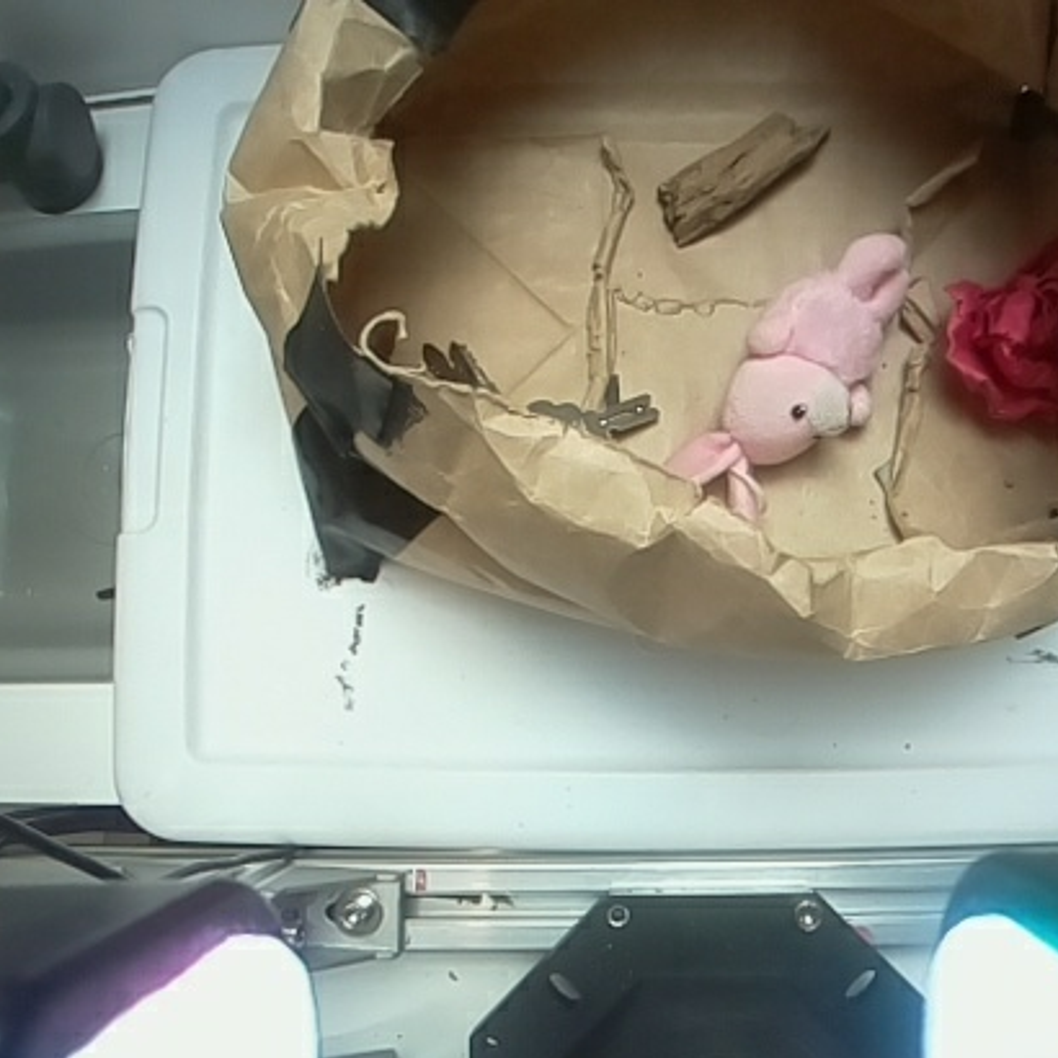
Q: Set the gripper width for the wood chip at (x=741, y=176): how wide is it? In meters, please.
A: 0.023m.
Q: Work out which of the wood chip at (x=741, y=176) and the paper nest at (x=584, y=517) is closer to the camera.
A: The paper nest.
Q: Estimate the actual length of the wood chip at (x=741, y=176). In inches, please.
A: 2.6in.
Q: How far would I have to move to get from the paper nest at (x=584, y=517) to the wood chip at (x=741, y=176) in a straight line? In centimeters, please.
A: 18.0cm.
